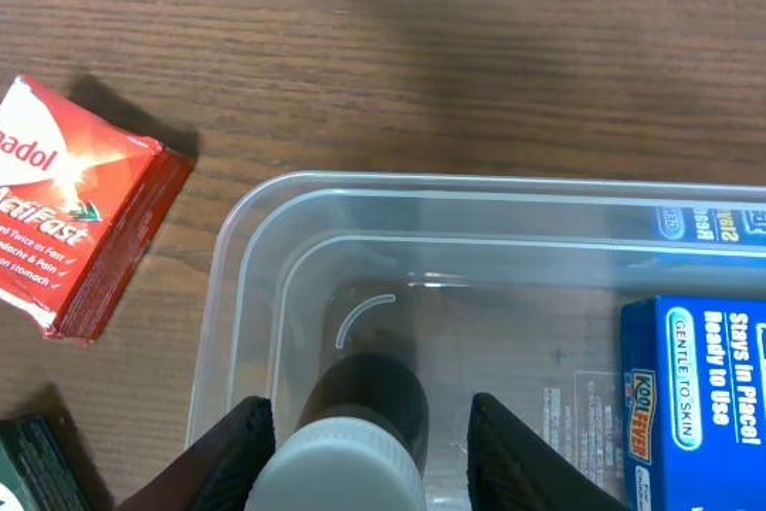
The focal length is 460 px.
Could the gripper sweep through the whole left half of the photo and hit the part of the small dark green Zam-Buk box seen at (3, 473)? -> Yes.
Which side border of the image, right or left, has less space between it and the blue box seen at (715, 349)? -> Right.
